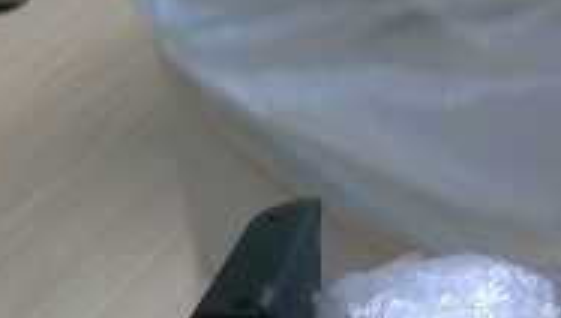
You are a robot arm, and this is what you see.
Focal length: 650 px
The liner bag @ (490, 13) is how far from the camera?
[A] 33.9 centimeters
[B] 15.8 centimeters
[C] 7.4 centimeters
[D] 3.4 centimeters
B
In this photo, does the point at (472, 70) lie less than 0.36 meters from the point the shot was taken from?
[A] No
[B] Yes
B
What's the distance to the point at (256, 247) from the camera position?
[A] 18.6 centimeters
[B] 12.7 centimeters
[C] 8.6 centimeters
C
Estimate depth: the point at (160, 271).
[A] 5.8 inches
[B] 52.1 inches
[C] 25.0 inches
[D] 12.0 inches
D
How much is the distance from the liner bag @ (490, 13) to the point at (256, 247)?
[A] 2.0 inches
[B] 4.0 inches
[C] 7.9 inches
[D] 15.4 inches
B
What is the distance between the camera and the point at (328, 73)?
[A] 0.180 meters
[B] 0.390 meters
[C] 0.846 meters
A
